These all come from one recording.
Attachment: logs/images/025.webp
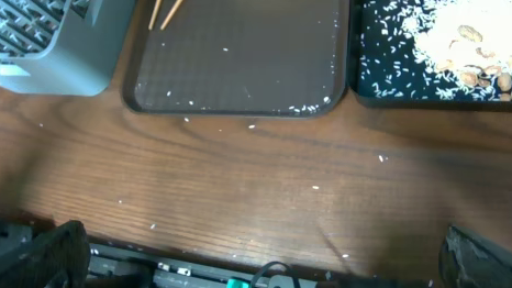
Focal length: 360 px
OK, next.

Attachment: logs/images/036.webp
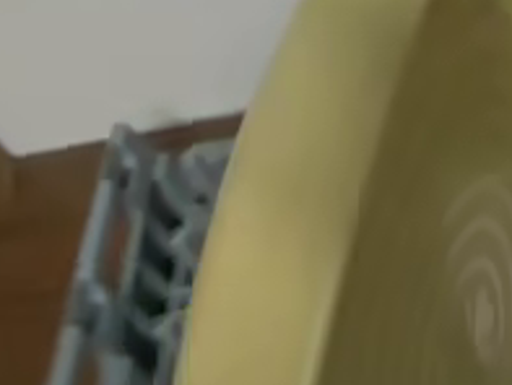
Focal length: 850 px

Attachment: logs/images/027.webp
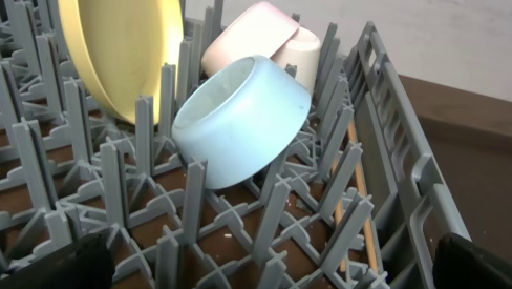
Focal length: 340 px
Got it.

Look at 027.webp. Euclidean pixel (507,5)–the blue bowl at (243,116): 53.5 cm.
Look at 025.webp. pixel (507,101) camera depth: 33.3 cm.
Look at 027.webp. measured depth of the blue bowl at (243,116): 22.4 cm.
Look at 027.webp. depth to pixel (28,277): 7.1 cm.
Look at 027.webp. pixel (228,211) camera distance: 26.9 cm.
